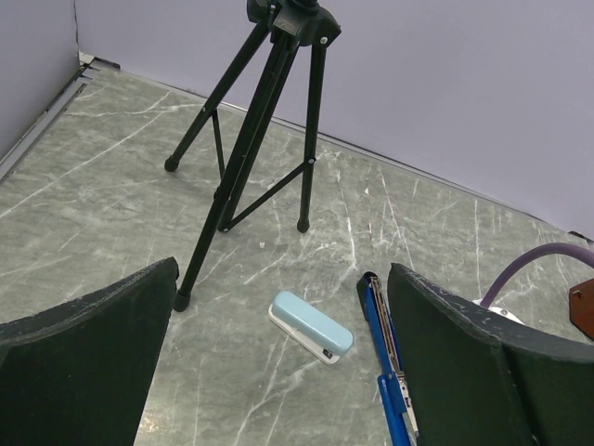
The lateral shift required before the jaws line up with the dark blue stapler at (374, 304) is 11.1 cm to the right.
Depth-wise, along the approach, the dark blue stapler at (374, 304) lies in front of the fingers by 15.3 cm.
To be in line with the tripod at (295, 23), the fingertips should slide 0.3 cm to the right.
Only counting the approach direction, the tripod at (295, 23) is forward of the fingertip plane by 20.2 cm.
